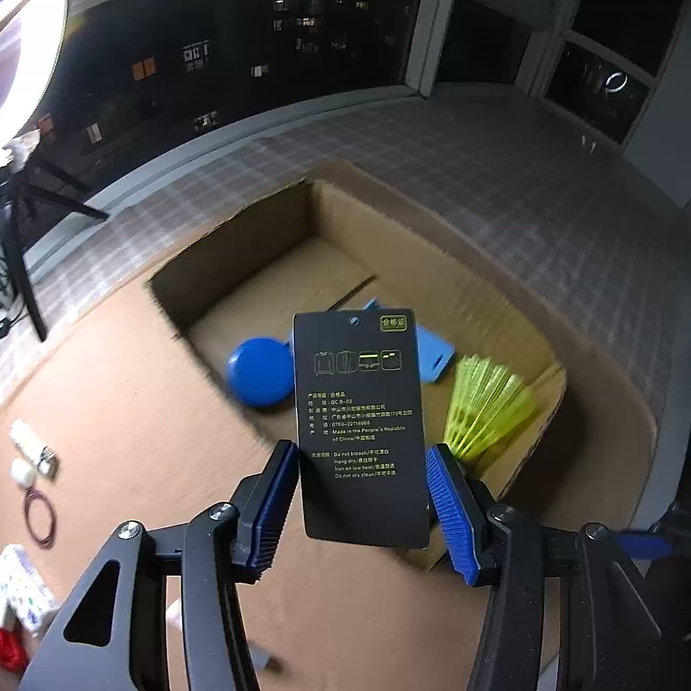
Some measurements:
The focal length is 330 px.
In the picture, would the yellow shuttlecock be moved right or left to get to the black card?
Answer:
Left.
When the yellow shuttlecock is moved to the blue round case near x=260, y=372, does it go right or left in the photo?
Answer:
Left.
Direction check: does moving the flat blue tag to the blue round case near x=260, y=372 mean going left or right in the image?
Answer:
Left.
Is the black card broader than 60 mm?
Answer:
No.
